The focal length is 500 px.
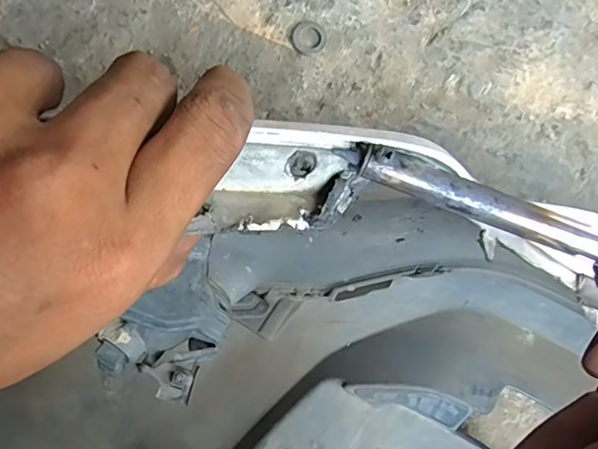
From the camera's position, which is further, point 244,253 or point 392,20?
point 392,20

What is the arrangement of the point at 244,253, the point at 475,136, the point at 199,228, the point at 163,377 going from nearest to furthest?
the point at 199,228 < the point at 163,377 < the point at 244,253 < the point at 475,136

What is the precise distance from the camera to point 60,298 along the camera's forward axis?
0.100 metres

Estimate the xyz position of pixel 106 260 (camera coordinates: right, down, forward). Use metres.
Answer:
(-0.041, 0.008, 0.102)

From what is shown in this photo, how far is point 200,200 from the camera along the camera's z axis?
0.128m

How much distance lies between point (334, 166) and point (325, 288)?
1.200 ft

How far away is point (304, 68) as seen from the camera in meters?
0.645

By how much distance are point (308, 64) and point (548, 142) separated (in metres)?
0.305

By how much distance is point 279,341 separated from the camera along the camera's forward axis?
54.9cm

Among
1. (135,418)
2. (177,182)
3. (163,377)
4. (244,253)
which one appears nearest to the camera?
(177,182)

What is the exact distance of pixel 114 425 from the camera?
51.5 centimetres

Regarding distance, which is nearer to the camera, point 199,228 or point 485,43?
point 199,228

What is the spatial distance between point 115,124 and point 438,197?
9.8 centimetres

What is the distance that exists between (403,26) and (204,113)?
603 mm

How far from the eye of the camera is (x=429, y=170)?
15.9cm

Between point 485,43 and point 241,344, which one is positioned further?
point 485,43

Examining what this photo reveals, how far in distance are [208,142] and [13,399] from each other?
495 mm

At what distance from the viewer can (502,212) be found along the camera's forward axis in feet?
0.524

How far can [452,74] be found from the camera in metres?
0.645

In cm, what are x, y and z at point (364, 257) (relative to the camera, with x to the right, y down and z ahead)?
(6.3, 3.3, 49.9)

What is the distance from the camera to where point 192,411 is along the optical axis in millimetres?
533

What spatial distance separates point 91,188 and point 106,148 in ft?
0.039

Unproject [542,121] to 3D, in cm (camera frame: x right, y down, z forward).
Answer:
(29.1, -12.3, 63.7)
